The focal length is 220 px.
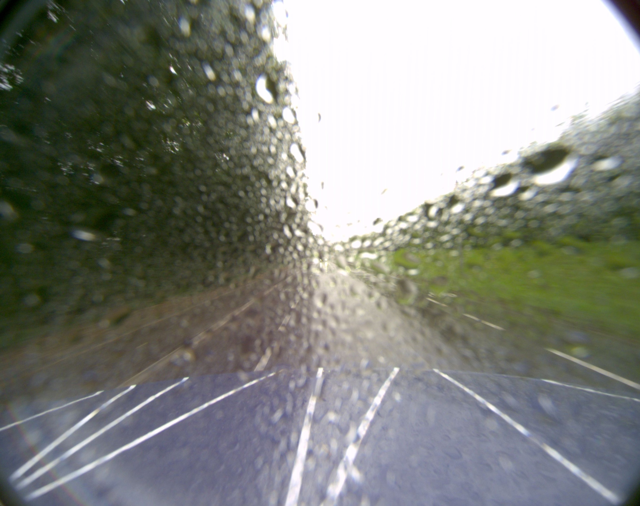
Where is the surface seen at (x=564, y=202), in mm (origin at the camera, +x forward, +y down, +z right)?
(7356, -1736, 7945)

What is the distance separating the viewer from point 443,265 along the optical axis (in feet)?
38.2

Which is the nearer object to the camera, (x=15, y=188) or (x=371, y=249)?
(x=15, y=188)

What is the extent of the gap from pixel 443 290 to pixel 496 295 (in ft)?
8.01

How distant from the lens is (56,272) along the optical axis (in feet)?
13.5

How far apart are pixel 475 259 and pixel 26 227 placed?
43.9 feet

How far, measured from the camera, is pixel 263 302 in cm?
821

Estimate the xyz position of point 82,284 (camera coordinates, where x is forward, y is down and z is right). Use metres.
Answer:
(4.60, 0.60, -4.88)

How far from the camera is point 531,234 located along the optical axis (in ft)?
28.6

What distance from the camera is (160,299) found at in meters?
6.91

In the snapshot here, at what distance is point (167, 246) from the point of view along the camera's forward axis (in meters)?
7.09

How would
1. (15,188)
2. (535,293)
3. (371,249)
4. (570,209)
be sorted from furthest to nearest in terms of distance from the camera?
(371,249) → (570,209) → (535,293) → (15,188)

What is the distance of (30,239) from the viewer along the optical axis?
12.4 feet

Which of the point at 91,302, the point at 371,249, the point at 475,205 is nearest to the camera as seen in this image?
the point at 91,302

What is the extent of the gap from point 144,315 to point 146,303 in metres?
0.48

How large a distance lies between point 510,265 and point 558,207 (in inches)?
92.3

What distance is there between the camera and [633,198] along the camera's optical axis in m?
5.75

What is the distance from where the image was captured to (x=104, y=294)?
5155mm

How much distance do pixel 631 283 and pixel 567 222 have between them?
363 centimetres

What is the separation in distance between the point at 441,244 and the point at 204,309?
15026 mm

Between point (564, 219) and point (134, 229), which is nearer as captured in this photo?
point (134, 229)

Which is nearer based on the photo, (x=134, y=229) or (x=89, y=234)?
(x=89, y=234)

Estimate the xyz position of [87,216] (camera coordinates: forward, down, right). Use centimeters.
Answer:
(457, -78, -475)
